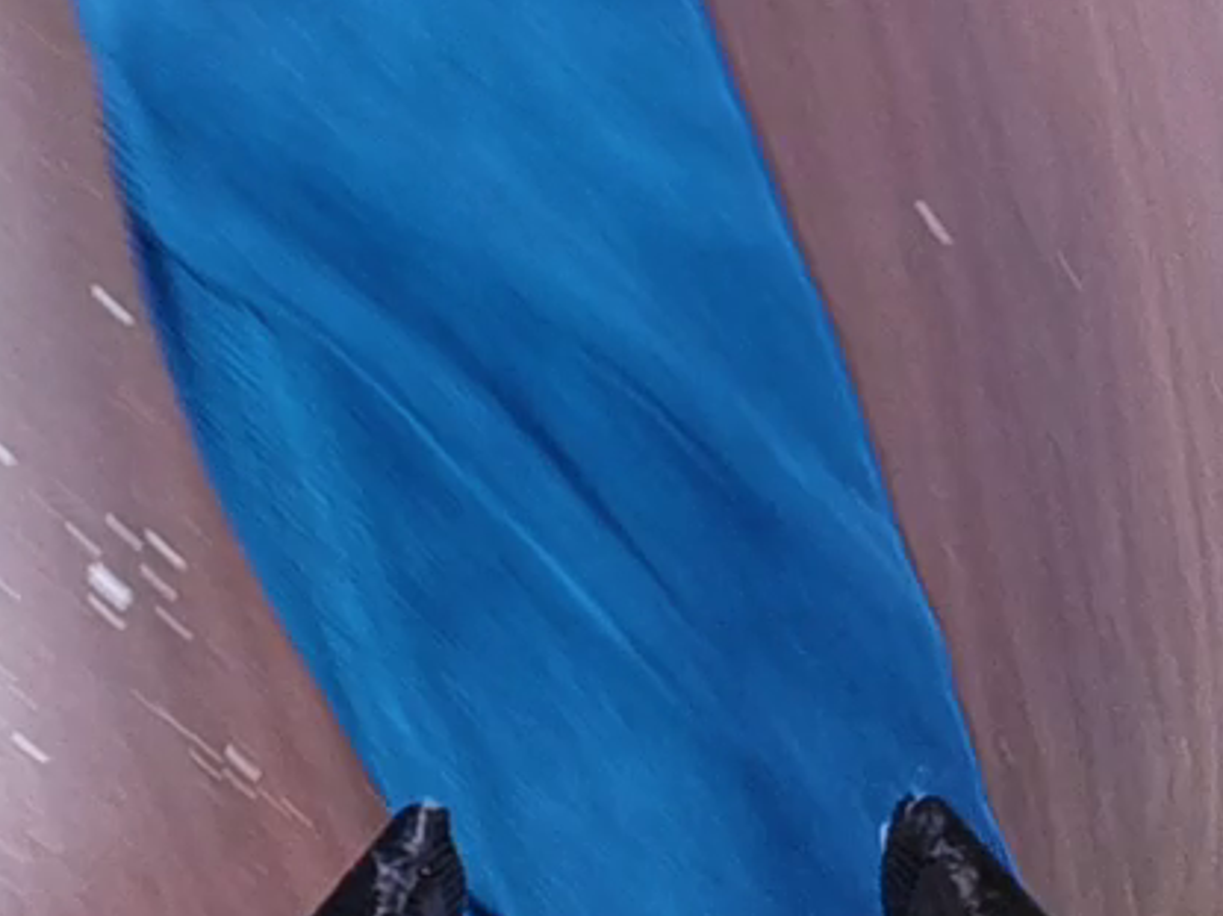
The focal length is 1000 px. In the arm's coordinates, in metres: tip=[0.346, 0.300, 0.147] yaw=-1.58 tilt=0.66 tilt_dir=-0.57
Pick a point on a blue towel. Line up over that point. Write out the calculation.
Blue towel: at (499, 340)
Going straight down, the gripper lands at: (455, 642)
Offset right in the picture ≈ 0.009 m
Offset up in the picture ≈ 0.066 m
Picture right, in the arm's axes = (cos(yaw), sin(yaw)) = (cos(-1.58), sin(-1.58)) = (-0.009, -1.000)
Picture up, in the arm's axes = (-sin(yaw), cos(yaw)) = (1.000, -0.009)
Move = offset right · picture right + offset up · picture up = 0.009 · (-0.009, -1.000) + 0.066 · (1.000, -0.009) = (0.066, -0.010) m
Goal = tip + move = (0.346, 0.300) + (0.066, -0.010) = (0.412, 0.290) m
Distance to move = √(0.066² + (-0.010)²) = 0.067 m
Lined up already (within 0.02 m)? 0.067 ≥ 0.02, so no
